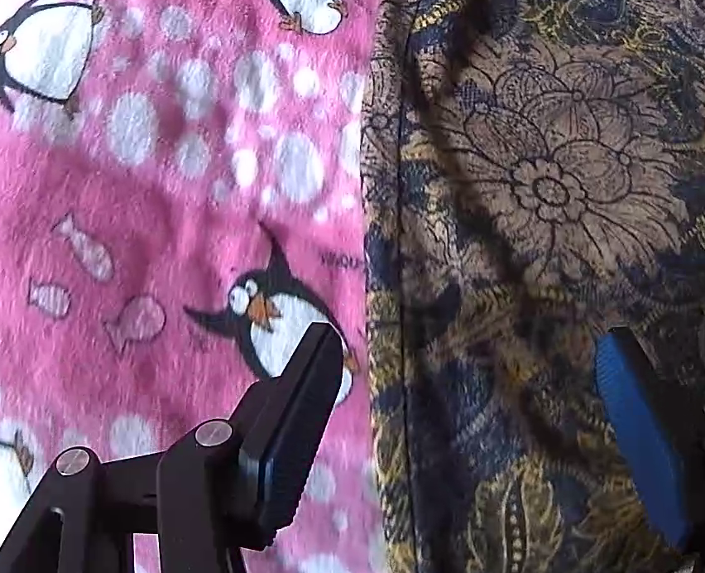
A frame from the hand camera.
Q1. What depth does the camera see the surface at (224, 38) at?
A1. 17.1 centimetres.

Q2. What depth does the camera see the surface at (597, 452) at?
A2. 16.9 centimetres.

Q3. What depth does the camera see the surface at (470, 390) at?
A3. 16.4 centimetres.

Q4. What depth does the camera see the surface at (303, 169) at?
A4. 17.5 centimetres.

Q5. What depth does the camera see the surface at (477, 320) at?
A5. 17.0 centimetres.

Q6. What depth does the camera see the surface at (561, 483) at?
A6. 15.7 centimetres.

